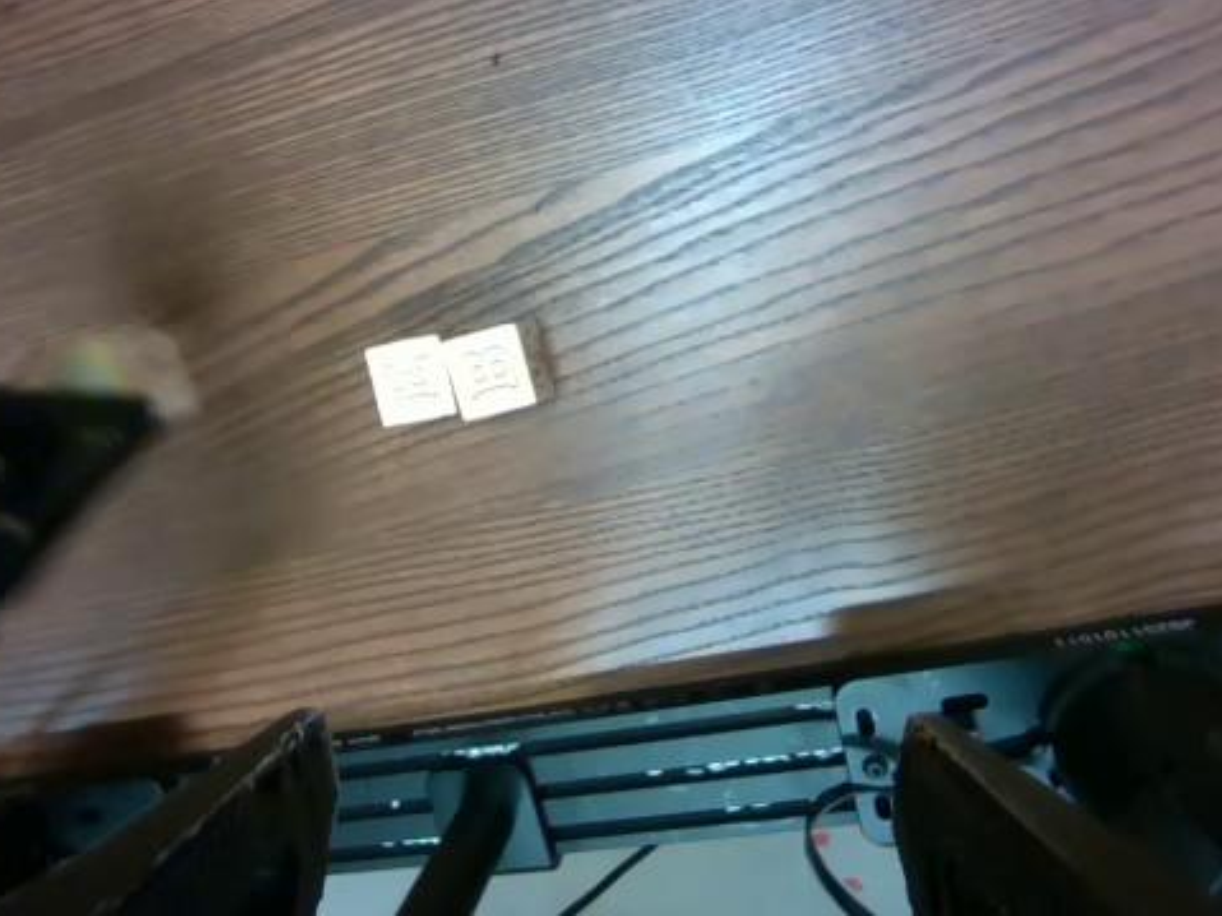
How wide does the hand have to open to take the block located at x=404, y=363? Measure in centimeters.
2.8cm
